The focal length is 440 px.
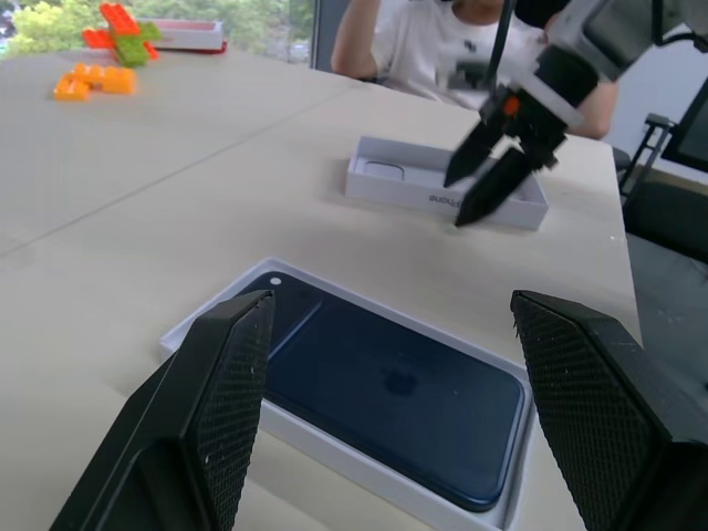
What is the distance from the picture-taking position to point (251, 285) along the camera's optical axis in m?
0.255

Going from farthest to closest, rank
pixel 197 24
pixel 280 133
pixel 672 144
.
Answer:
pixel 672 144 → pixel 197 24 → pixel 280 133

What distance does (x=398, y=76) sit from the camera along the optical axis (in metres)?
0.979

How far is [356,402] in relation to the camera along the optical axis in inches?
8.02

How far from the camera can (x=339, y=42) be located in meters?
0.943

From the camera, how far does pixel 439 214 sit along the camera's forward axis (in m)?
0.379

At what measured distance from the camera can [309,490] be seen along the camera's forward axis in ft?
0.593

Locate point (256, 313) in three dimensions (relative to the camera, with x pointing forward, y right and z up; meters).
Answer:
(0.090, -0.020, -0.009)

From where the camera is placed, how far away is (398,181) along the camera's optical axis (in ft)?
1.199

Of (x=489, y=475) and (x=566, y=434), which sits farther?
(x=489, y=475)

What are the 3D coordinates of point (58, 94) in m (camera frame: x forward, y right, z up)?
(0.469, -0.319, 0.190)

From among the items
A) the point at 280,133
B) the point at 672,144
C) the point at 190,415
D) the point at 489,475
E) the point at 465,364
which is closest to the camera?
the point at 190,415

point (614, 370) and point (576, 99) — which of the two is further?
point (576, 99)

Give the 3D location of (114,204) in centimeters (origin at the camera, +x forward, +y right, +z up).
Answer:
(32.6, -17.9, 4.9)

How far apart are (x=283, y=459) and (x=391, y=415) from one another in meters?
0.051

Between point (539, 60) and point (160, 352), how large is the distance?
0.305 metres

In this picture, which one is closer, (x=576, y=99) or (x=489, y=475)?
(x=489, y=475)

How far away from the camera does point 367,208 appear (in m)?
0.371

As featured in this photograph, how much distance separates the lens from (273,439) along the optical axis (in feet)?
0.645

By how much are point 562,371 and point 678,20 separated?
0.292 meters

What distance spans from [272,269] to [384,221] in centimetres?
12.1

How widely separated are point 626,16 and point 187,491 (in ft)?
1.123
